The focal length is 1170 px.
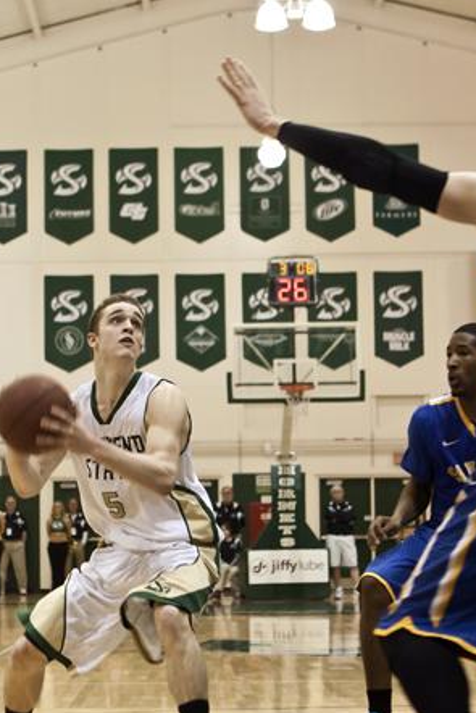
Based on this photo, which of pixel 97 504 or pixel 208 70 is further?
pixel 208 70

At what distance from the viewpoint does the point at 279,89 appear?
22.7m

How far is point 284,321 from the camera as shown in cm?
2181

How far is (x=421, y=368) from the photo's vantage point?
2200 cm

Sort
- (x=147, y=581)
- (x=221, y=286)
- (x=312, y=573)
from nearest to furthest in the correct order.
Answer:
(x=147, y=581) < (x=312, y=573) < (x=221, y=286)

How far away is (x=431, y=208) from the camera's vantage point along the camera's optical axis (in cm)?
309

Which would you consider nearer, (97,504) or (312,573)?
(97,504)

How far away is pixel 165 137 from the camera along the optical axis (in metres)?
22.5

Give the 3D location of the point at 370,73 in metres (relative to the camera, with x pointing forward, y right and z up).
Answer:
(22.77, 2.54, 5.44)

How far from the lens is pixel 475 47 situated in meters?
22.5

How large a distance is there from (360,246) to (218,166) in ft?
10.1

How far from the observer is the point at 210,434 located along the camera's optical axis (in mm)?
21921

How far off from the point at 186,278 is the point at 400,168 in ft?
62.6

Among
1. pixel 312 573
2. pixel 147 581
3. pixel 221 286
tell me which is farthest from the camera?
pixel 221 286

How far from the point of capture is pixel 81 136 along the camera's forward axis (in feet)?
73.8

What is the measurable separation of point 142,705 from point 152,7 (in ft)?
57.2

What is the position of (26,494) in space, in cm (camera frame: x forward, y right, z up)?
(480, -87, -57)

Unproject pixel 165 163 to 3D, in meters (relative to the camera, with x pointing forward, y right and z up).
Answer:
(22.45, -1.39, 3.67)

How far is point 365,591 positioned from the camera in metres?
4.96

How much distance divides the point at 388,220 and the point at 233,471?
561cm

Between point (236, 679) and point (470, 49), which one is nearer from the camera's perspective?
point (236, 679)

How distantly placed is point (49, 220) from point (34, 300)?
1.56 meters

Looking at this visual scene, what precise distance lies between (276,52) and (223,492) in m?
8.78
